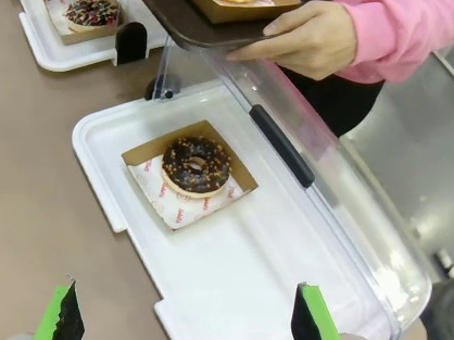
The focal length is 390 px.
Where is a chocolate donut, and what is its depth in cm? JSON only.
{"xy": [196, 168], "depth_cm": 52.2}
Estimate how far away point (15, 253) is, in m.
0.457
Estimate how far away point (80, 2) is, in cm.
66.3
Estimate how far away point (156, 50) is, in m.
0.673
